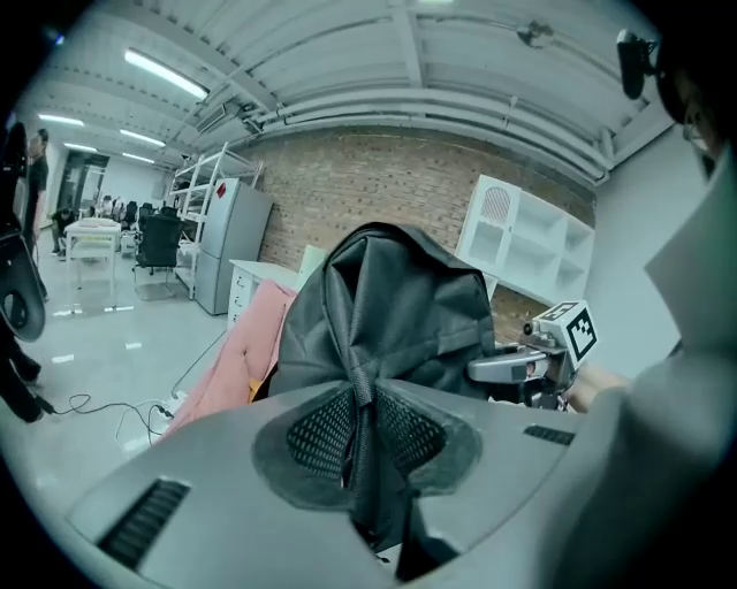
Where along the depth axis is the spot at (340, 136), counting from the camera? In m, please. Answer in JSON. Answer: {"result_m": 1.548}
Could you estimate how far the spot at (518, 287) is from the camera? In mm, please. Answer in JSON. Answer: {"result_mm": 951}
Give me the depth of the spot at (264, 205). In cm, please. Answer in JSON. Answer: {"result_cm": 173.2}
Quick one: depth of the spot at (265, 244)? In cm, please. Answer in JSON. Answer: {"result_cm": 197.8}
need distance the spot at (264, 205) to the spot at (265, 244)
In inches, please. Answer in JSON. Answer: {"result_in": 19.2}
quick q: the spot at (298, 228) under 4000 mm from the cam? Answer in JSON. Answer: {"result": true}
